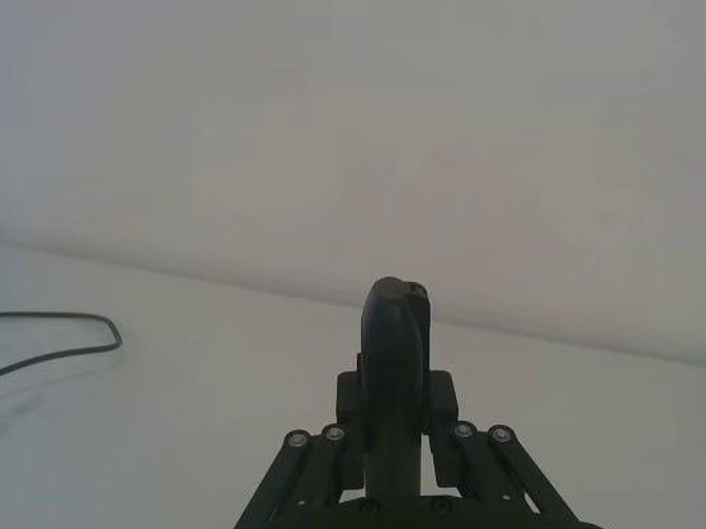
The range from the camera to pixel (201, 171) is 60 cm.
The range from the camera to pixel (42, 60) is 60 cm.
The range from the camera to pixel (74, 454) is 36 cm.
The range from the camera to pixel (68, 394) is 43 cm.
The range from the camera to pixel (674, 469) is 36 cm.
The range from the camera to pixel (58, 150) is 65 cm.
